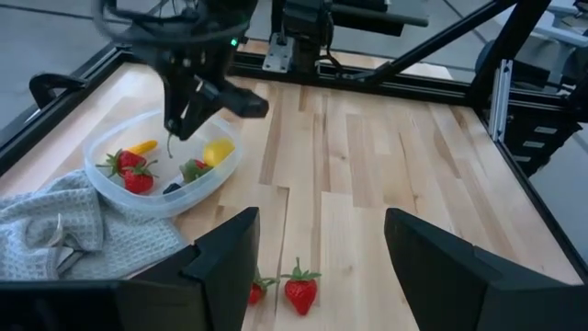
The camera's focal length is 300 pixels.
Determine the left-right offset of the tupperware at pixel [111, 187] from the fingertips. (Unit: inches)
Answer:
Left by 8.5 in
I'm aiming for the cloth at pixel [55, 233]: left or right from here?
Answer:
Left
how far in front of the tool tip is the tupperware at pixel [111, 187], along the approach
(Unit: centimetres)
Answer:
20.2 cm
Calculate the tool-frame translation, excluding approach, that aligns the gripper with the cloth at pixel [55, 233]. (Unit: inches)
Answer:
Left by 9.9 in, down by 4.2 in
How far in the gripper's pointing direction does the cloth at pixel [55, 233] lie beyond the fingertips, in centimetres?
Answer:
15.8 cm
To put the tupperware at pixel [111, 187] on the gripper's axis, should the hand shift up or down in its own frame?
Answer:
Down
